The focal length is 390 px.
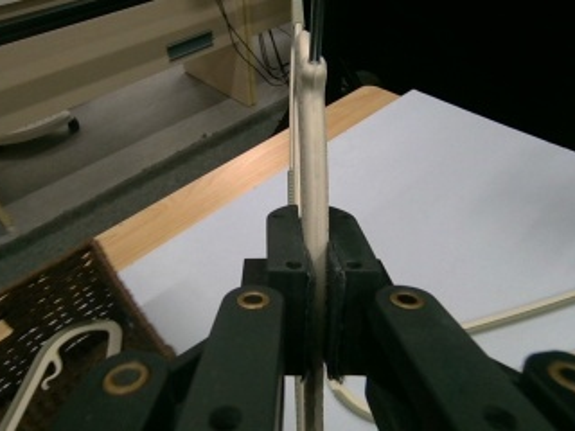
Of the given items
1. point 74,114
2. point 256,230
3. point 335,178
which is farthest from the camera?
point 74,114

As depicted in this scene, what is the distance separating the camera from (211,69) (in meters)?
1.936

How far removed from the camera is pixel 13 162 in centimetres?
161.3

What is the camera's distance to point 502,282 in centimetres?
44.3

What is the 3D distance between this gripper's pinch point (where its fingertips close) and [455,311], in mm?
363

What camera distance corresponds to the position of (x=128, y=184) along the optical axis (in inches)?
58.96

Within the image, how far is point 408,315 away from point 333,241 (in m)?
0.026

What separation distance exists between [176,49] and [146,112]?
1.595 ft

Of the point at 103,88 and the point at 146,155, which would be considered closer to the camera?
the point at 103,88

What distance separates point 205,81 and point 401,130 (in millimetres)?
1615

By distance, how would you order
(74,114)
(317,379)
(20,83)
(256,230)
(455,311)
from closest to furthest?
(317,379) → (455,311) → (256,230) → (20,83) → (74,114)

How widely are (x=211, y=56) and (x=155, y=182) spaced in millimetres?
759

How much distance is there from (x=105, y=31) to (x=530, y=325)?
1422 millimetres

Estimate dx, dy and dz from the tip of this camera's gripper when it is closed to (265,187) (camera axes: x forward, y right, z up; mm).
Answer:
(448, -37, 48)

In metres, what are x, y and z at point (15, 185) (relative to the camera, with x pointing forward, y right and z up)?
(1.506, -1.097, 0.120)

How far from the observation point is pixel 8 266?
1.233 meters

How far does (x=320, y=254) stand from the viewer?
3.52 inches

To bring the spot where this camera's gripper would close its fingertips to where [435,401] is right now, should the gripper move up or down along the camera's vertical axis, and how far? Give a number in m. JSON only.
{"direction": "down", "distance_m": 0.017}

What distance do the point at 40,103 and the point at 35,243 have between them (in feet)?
1.561

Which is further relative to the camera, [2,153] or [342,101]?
[2,153]

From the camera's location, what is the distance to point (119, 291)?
313mm

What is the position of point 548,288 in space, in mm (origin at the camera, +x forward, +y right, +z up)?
(437, 285, -79)

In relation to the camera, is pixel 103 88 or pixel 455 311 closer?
pixel 455 311

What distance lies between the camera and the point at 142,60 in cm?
141.1

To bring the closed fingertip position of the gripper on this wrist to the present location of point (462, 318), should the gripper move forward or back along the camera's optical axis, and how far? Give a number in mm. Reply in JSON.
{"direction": "forward", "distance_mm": 298}

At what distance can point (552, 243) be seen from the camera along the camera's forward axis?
1.577 feet

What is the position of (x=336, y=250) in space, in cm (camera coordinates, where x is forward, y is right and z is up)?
(8.7, 1.1, -0.8)
